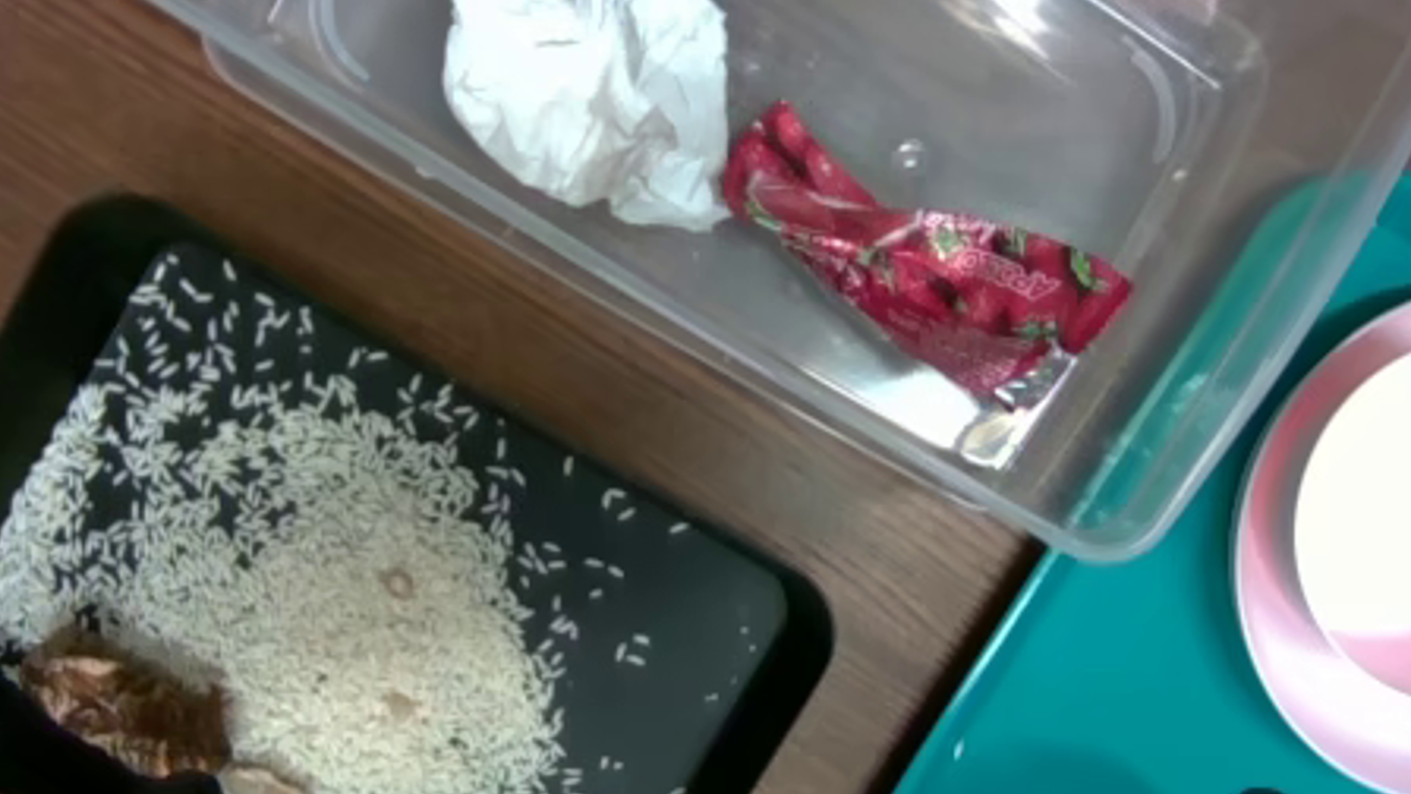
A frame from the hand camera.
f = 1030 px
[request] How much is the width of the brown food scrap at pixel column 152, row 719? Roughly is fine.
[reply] Approx. 3 cm.
